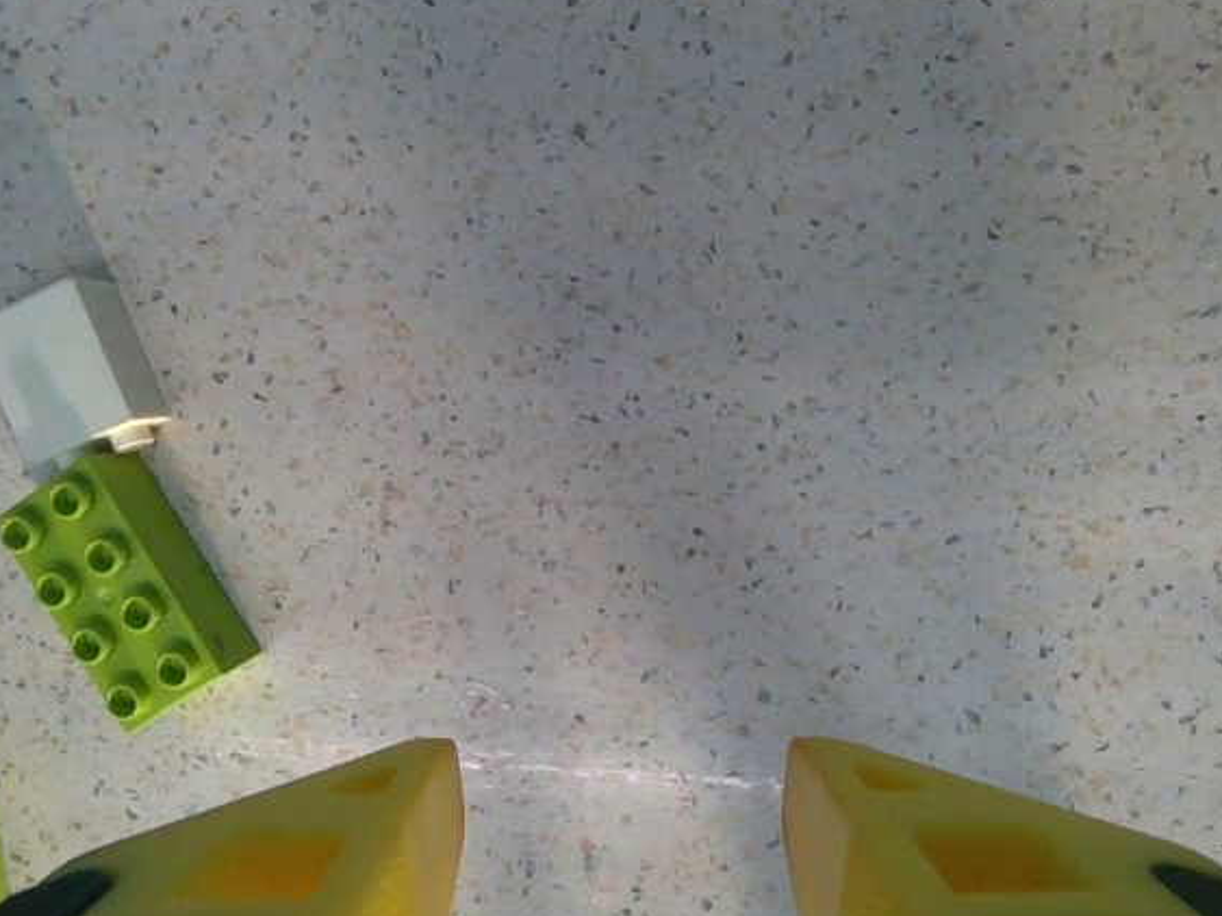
Q1. What's the minimum gripper opening that fits around the white lego at column 70, row 367?
A1. ~36 millimetres

Q2. How far apart, point to point, are the green lego at column 124, row 591 and the white lego at column 70, row 367?
A2. ~56 millimetres

